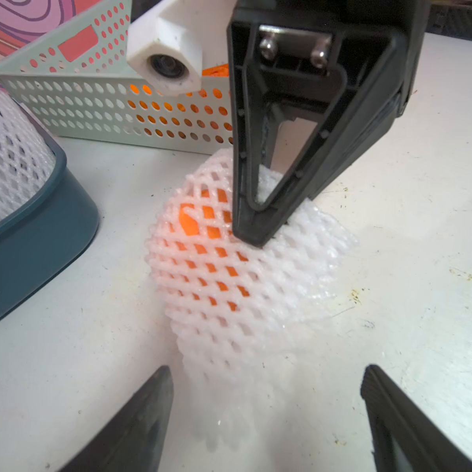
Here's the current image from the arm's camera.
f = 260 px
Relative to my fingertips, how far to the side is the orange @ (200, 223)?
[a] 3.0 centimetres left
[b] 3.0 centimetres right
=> a
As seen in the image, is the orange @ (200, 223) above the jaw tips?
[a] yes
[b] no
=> a
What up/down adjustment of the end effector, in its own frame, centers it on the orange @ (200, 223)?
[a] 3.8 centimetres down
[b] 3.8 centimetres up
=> b
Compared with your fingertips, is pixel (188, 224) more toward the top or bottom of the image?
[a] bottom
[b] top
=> b
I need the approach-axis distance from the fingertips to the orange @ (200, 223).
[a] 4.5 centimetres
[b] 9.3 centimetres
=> a
